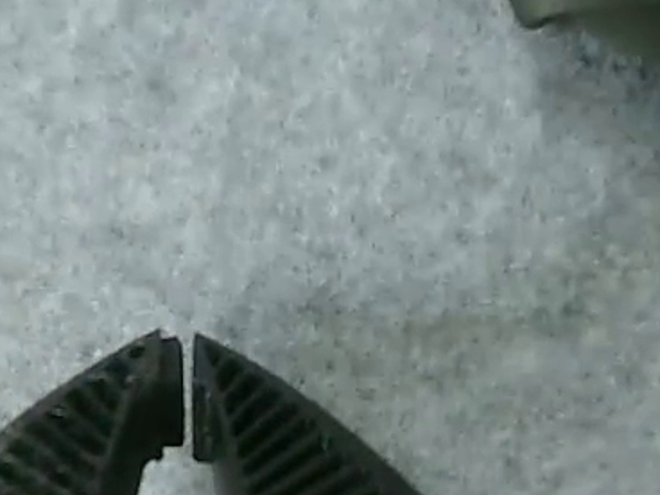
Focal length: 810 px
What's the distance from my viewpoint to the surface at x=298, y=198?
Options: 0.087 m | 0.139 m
0.139 m
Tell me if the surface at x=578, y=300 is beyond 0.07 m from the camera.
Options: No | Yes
Yes
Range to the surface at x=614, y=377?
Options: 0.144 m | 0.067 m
0.144 m
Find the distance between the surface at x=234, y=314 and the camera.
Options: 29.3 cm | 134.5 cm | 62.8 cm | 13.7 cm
13.7 cm
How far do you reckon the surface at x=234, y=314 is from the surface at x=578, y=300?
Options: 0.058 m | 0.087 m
0.058 m
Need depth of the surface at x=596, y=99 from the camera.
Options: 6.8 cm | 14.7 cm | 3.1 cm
14.7 cm
